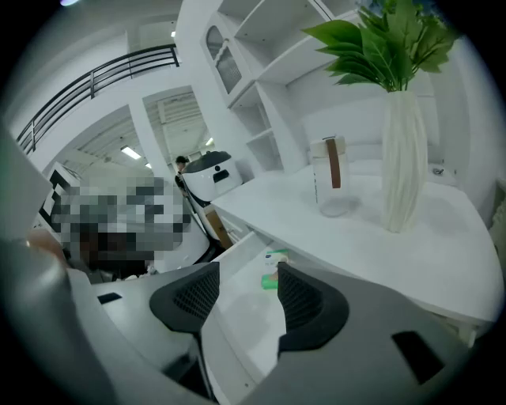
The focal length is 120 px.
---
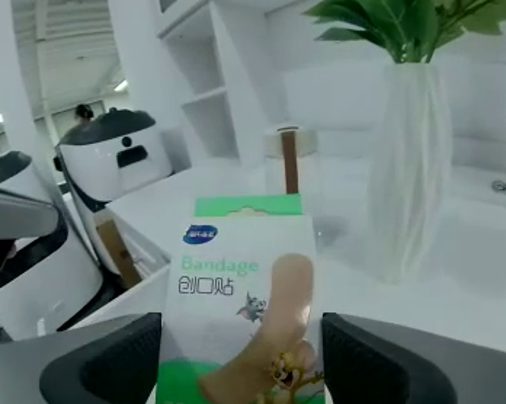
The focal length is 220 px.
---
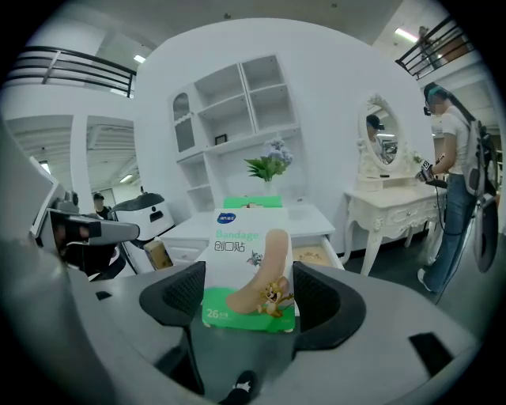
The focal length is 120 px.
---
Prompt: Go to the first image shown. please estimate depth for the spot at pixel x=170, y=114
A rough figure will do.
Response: roughly 189 cm

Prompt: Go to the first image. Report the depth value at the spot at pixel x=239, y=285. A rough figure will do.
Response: roughly 30 cm

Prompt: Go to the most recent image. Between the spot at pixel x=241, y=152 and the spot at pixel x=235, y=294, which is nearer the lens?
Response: the spot at pixel x=235, y=294

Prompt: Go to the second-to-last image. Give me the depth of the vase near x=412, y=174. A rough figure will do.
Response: roughly 15 cm

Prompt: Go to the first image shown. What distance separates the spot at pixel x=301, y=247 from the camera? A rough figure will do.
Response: roughly 20 cm

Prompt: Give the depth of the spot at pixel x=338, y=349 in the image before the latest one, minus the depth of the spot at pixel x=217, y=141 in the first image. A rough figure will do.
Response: -147 cm

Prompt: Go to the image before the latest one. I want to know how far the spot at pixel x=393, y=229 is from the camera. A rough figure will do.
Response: roughly 18 cm

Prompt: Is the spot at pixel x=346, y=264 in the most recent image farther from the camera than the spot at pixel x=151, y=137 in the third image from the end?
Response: nope

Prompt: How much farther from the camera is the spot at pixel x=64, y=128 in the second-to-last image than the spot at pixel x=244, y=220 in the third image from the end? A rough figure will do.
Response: 295 cm

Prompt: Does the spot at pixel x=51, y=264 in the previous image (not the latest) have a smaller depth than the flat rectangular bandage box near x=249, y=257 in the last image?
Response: nope

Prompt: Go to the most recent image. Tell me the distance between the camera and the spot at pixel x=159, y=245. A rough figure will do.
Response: roughly 73 cm

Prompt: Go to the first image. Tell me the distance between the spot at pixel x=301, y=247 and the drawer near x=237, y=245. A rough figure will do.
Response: roughly 19 cm

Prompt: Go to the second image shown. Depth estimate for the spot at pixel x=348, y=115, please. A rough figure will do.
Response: roughly 62 cm

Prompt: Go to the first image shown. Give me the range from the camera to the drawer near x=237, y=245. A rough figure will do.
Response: roughly 33 cm

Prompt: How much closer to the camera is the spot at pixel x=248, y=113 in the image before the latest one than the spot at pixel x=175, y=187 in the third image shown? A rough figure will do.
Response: 64 cm

